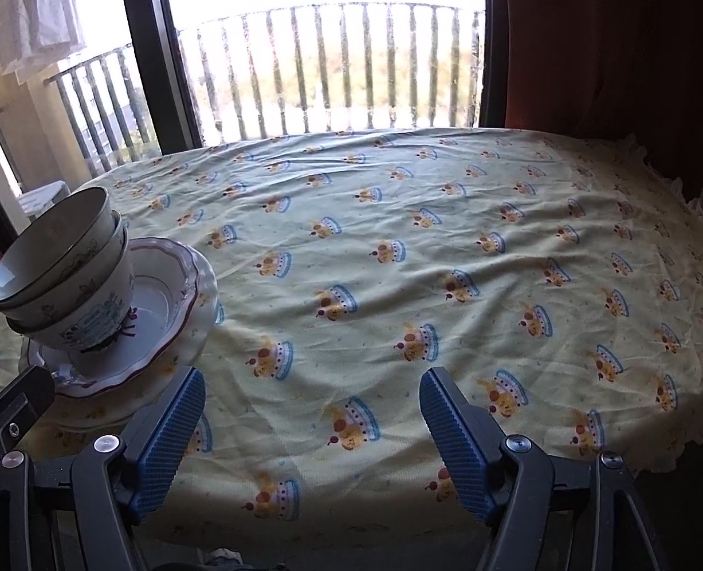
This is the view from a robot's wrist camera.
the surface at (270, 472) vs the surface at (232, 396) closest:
the surface at (270, 472)
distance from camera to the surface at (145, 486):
6.4 cm
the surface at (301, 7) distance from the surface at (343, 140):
36.2 cm
